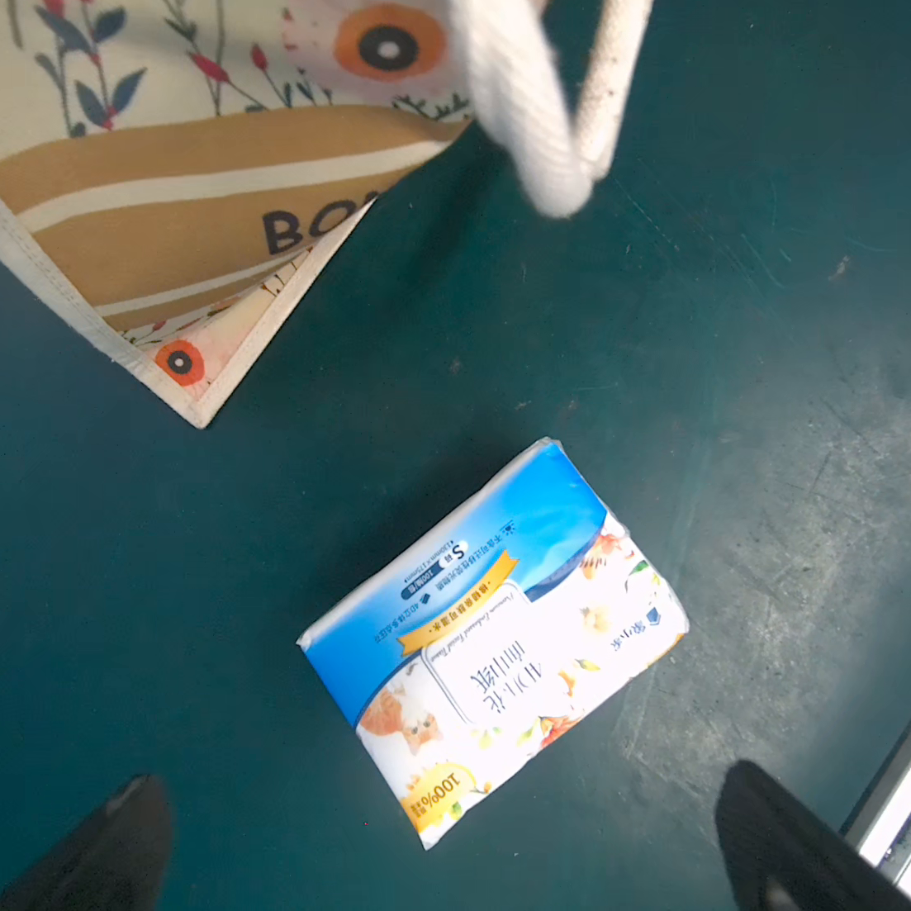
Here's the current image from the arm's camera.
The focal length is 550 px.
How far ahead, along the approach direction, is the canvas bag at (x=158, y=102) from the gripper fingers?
10.2 cm
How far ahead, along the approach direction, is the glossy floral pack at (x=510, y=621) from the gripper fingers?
9.6 cm
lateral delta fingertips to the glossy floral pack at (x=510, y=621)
2.6 cm to the right
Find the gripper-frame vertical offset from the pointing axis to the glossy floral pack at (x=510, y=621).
6.0 cm down
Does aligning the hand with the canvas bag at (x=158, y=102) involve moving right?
no
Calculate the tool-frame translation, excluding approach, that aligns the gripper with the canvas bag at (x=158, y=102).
7.2 cm to the left, 9.8 cm up
